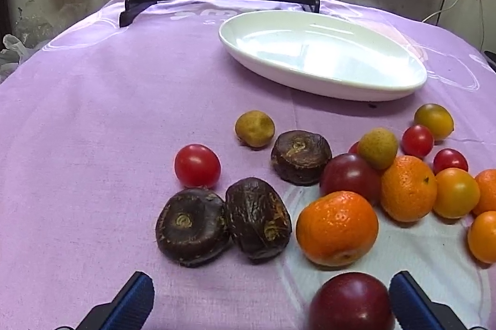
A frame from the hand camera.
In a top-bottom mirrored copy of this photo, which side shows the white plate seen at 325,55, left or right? Right.
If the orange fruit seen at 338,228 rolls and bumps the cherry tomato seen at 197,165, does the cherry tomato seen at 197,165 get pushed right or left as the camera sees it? Left.
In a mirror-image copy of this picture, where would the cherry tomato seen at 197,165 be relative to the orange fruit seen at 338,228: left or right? Right.
